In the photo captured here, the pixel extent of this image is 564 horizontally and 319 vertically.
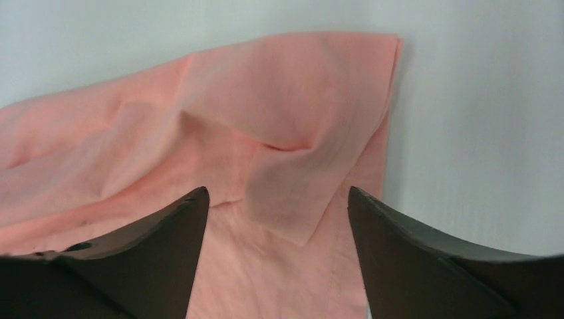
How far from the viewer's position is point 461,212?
16.9cm

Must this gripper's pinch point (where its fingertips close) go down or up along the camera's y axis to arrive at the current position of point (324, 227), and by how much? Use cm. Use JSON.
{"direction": "down", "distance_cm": 2.5}

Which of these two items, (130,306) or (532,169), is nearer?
(130,306)

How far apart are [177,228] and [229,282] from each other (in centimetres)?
10.9

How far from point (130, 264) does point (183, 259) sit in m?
0.040

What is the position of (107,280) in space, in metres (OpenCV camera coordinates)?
(-0.038, 0.026, 0.063)

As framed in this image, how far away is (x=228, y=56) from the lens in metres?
0.186

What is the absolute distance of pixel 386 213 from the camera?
104 millimetres

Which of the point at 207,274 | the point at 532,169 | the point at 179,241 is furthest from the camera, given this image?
the point at 207,274

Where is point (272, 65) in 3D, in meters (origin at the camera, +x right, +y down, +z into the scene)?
(-0.005, -0.057, 0.173)

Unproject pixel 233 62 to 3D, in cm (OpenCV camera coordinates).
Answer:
(-2.9, -6.1, 17.9)

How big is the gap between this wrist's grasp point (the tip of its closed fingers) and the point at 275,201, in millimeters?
30

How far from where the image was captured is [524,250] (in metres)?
0.162

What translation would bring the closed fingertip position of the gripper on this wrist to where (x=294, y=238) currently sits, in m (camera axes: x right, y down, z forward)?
(0.010, 0.032, 0.032)

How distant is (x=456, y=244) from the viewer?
0.252 ft

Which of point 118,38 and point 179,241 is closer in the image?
point 179,241

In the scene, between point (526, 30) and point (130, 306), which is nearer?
point (130, 306)

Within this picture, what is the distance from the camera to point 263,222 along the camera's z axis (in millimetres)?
182

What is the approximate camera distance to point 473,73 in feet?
0.554

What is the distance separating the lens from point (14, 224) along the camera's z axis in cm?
21.5

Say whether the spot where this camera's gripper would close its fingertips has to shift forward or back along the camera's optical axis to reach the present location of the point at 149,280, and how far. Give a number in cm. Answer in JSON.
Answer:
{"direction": "back", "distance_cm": 6.7}

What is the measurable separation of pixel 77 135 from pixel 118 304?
0.194 m

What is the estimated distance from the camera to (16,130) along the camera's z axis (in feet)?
0.775

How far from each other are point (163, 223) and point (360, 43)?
0.151m

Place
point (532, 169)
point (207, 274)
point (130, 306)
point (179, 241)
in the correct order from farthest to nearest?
point (207, 274) → point (532, 169) → point (179, 241) → point (130, 306)

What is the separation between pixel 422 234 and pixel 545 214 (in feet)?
0.431

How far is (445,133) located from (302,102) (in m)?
0.088
